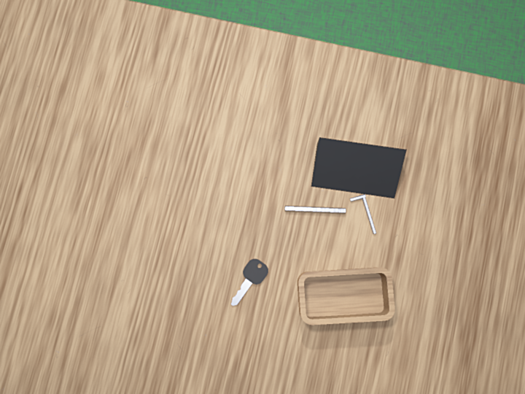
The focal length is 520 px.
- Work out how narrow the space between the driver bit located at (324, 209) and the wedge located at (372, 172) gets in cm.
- ~1.7 centimetres
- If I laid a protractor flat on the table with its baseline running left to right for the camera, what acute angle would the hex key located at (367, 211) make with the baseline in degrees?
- ~74°
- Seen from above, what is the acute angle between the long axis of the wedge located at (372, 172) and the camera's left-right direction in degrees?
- ~9°
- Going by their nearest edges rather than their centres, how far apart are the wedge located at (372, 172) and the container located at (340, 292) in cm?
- ~6.9 centimetres
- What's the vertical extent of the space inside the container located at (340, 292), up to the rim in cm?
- ~2.5 centimetres
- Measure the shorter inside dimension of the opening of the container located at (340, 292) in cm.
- ~3.8 centimetres
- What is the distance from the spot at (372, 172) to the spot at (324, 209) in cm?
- ~5.9 centimetres
